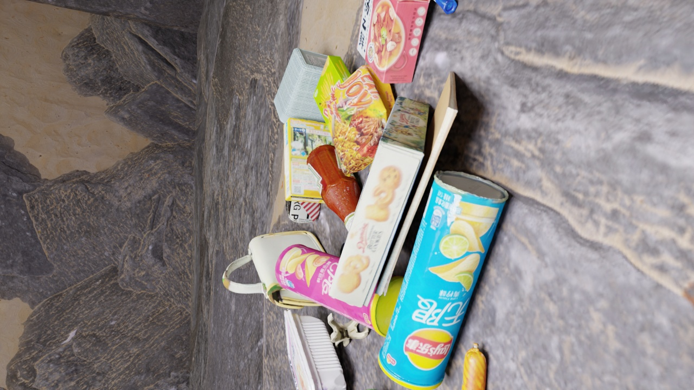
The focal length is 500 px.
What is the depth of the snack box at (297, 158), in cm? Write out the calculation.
Opposite edges: (308, 120), (303, 201)
Actual span parallel to the image plane: about 13.8 cm
Span in pixels = sqrt((308 - 303)^2 + (201 - 120)^2) = 81 px
Depth = focal length * actual span / span in pixels = 500 * 13.8 / 81 = 85.2 cm
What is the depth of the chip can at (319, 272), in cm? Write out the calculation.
Opposite edges: (274, 268), (394, 307)
Actual span parallel to the image plane: about 16.2 cm
Span in pixels = sqrt((394 - 274)^2 + (307 - 268)^2) = 126 px
Depth = focal length * actual span / span in pixels = 500 * 16.2 / 126 = 64.3 cm
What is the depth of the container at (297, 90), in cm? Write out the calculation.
Opposite edges: (299, 48), (299, 118)
Actual span parallel to the image plane: about 12.4 cm
Span in pixels = 118 - 48 = 70 px
Depth = focal length * actual span / span in pixels = 500 * 12.4 / 70 = 88.6 cm
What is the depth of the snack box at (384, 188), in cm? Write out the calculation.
Opposite edges: (417, 102), (347, 304)
Actual span parallel to the image plane: about 23.7 cm
Span in pixels = sqrt((417 - 347)^2 + (304 - 102)^2) = 214 px
Depth = focal length * actual span / span in pixels = 500 * 23.7 / 214 = 55.4 cm
